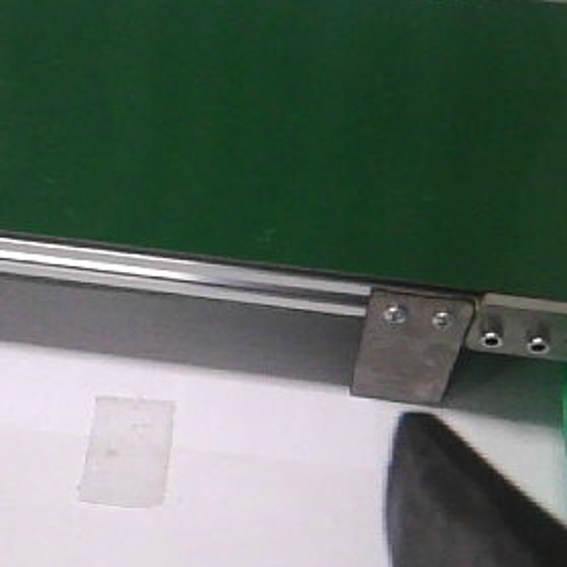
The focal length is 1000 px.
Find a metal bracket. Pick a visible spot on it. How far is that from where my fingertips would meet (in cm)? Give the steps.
Where the fingertips would meet: at (198, 502), depth ≈ 11.7 cm
Metal bracket: at (415, 328), depth ≈ 33.9 cm
Ahead = object depth - fingertip depth = 33.9 - 11.7 = 22.2 cm
Right of the fingertips ≈ 7.9 cm
Down from the fingertips ≈ 0.2 cm
Distance = √(ahead² + right² + down²) = √(22.2² + 7.9² + 0.2²) = 23.6 cm
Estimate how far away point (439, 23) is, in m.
0.40
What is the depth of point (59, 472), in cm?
36.2
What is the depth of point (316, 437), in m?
0.37
